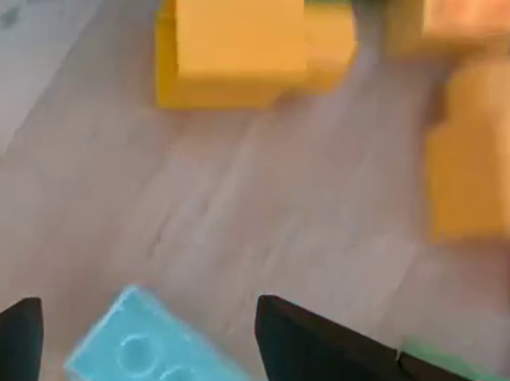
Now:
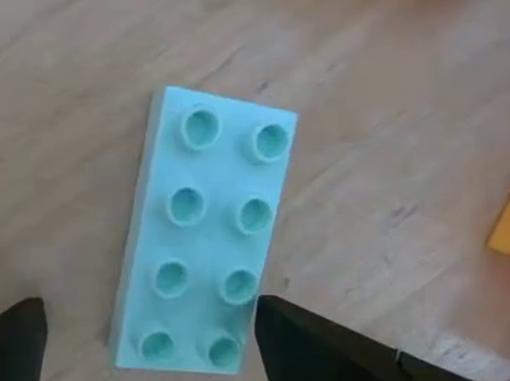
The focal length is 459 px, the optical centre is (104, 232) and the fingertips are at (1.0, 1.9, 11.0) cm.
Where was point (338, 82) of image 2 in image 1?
[251, 181]
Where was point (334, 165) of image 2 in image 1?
[279, 235]
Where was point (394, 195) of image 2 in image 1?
[339, 237]
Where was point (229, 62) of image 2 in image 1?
[172, 212]
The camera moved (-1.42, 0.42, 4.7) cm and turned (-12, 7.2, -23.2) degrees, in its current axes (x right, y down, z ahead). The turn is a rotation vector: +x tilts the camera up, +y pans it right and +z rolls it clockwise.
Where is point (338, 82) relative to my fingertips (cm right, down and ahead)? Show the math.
In image 1: (251, 181)
Lens distortion: small
With the camera's turn undone = (251, 181) rotated by (12, -7.2, 23.2) degrees = (222, 138)
Shift in x = 222 - 338 = -116 px
Pixels from centre = 222 - 104 = 118 px
Depth = (focal length * move right - pixels from centre * move ahead) / shift = (459 * (-1.42) - 118 * 4.7) / (-116) = (-651.78 - 554.6) / (-116) = -1206.38 / (-116) = 10.4 cm
Right of the camera = (x - centre x) * depth / focal length = (338 - 104) * 10.4 / 459 = 5.3 cm
Down from the camera = (y - centre y) * depth / focal length = (82 - 232) * 10.4 / 459 = -3.4 cm
Offset = (right, down, depth) - fingertips = (5.3, -3.4, 10.4) - (1.0, 1.9, 11.0) = (4.3, -5.3, -0.6) cm
Between the fingers? no
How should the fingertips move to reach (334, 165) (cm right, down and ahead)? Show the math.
In image 1: (279, 235)
Lens distortion: small
With the camera's turn undone = (279, 235) rotated by (12, -7.2, 23.2) degrees = (222, 198)
Shift in x = 222 - 334 = -112 px
Pixels from centre = 222 - 104 = 118 px
Depth = (focal length * move right - pixels from centre * move ahead) / shift = (459 * (-1.42) - 118 * 4.7) / (-112) = (-651.78 - 554.6) / (-112) = -1206.38 / (-112) = 10.8 cm
Right of the camera = (x - centre x) * depth / focal length = (334 - 104) * 10.8 / 459 = 5.4 cm
Down from the camera = (y - centre y) * depth / focal length = (165 - 232) * 10.8 / 459 = -1.6 cm
Offset = (right, down, depth) - fingertips = (5.4, -1.6, 10.8) - (1.0, 1.9, 11.0) = (4.4, -3.5, -0.2) cm
Between the fingers? no
